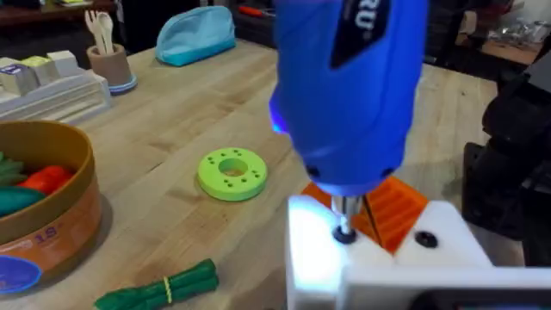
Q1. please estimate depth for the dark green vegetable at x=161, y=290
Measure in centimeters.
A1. About 26.4 centimeters.

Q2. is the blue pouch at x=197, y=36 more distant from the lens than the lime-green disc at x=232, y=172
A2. Yes

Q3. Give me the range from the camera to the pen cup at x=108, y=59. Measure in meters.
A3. I'd say 0.521 meters.

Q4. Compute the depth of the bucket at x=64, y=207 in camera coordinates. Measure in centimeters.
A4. It's roughly 24.8 centimeters from the lens.

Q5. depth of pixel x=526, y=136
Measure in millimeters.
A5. Approximately 347 millimeters.

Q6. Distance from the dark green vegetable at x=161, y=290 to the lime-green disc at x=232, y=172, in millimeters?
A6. Roughly 184 millimeters in a straight line.

